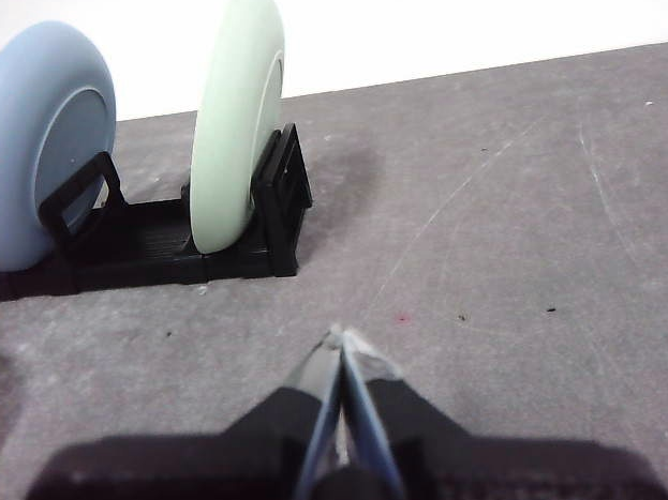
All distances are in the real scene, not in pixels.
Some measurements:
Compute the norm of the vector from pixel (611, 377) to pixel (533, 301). Approx. 6.7 centimeters
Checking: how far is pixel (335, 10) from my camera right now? Approx. 69.2 centimeters
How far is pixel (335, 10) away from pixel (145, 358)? Approx. 57.1 centimeters
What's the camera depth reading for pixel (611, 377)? Approx. 24.7 centimeters
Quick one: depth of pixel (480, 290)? Approx. 31.8 centimeters
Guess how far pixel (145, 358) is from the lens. Approx. 31.8 centimeters
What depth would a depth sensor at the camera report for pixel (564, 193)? Approx. 39.8 centimeters
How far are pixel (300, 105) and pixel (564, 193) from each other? Approx. 43.2 centimeters
